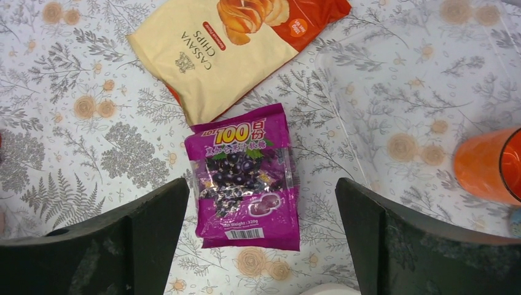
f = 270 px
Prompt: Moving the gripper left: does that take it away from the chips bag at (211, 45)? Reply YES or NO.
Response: NO

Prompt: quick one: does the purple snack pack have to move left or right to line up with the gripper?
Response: Right

